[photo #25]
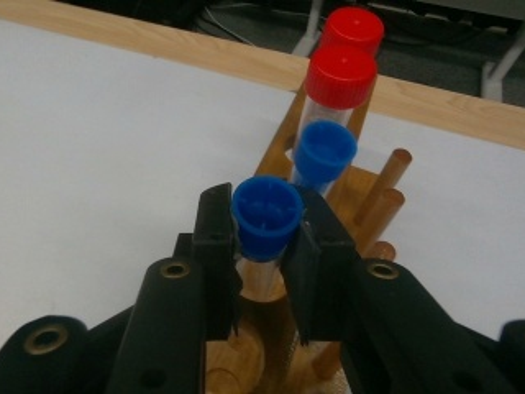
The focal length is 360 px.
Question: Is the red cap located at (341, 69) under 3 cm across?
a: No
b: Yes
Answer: b

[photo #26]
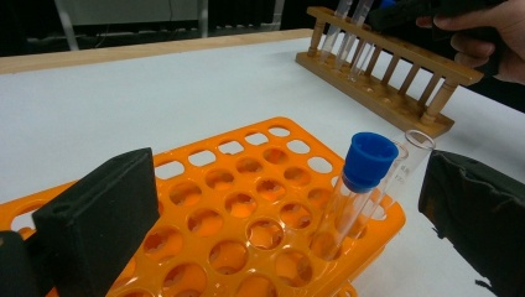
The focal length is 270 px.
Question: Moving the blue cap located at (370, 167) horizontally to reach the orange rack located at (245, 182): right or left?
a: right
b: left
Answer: b

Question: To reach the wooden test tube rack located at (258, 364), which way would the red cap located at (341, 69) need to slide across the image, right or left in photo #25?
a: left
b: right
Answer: a

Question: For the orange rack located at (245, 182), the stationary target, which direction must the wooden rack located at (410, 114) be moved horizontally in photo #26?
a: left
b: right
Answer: a

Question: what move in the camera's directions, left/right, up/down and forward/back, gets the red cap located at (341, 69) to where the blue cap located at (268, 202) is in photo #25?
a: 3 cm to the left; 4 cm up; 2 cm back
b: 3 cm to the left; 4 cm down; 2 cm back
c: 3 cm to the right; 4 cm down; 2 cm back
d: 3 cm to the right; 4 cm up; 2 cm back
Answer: b

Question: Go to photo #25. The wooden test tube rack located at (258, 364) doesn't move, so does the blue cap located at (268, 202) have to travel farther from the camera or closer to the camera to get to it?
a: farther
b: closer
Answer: a

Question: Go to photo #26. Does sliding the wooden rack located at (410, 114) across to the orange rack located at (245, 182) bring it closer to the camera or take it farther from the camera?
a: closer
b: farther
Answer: a

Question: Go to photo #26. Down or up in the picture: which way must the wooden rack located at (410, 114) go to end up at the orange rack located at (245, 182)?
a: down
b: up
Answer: a

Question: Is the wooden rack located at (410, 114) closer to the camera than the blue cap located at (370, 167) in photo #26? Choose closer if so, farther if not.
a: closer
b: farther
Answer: b

